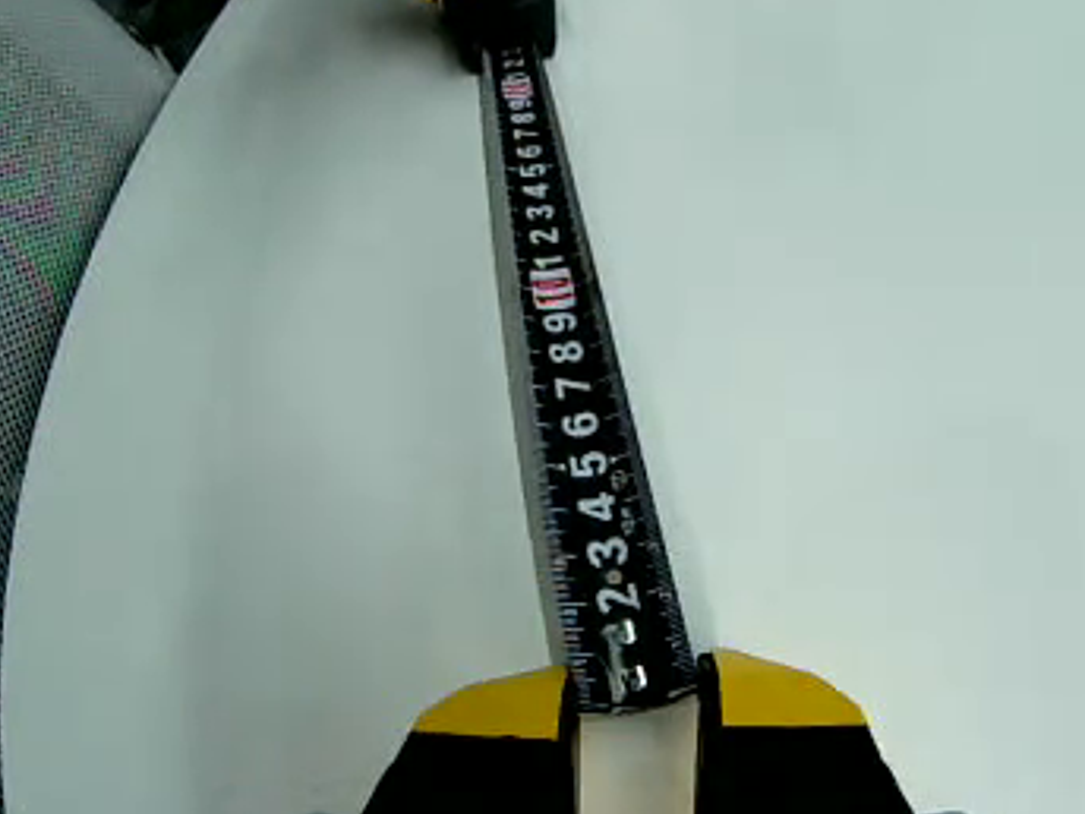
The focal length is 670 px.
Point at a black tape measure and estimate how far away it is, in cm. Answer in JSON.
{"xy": [629, 657], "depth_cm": 10.9}
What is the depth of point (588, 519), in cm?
13.0
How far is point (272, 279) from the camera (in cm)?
18.6
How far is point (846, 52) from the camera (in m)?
0.237
